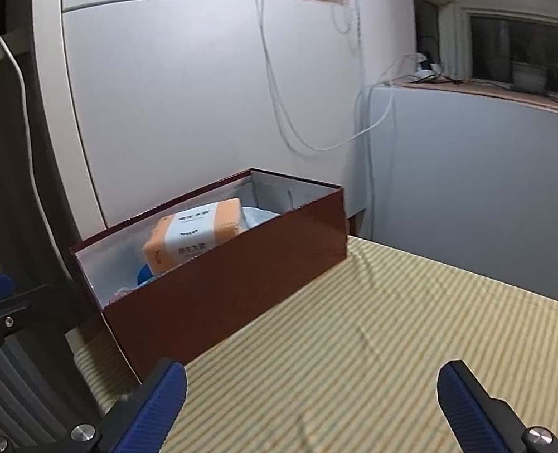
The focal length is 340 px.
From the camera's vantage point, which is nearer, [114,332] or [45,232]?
[114,332]

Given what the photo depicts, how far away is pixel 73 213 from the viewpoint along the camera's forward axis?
37.4 cm

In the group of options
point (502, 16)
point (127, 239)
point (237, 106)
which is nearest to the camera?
point (127, 239)

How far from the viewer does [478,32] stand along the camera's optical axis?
41.65 inches

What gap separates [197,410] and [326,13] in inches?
27.55

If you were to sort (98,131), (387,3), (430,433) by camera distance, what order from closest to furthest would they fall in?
1. (430,433)
2. (98,131)
3. (387,3)

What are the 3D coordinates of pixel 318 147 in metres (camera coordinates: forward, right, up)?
(0.689, 0.078, 0.162)

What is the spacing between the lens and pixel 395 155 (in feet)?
2.495

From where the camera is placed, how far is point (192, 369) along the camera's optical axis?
0.309 meters

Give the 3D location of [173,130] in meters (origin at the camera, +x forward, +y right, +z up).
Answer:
(0.459, -0.150, 0.137)

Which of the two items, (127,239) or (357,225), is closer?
(127,239)

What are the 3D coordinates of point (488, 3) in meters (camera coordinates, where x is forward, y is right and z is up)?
(0.945, 0.766, 0.904)

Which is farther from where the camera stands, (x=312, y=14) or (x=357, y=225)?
(x=357, y=225)

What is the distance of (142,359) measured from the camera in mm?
277

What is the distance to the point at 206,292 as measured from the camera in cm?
31.2

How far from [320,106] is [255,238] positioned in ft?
1.388

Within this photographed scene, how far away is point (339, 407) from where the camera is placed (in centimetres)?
24.9

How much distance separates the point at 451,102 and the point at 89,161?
25.79 inches

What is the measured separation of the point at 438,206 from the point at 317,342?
54.3cm

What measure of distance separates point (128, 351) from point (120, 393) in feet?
0.209

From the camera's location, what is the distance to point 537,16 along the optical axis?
2.715ft

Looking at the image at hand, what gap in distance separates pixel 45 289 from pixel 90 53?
326mm

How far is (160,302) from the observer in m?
0.280
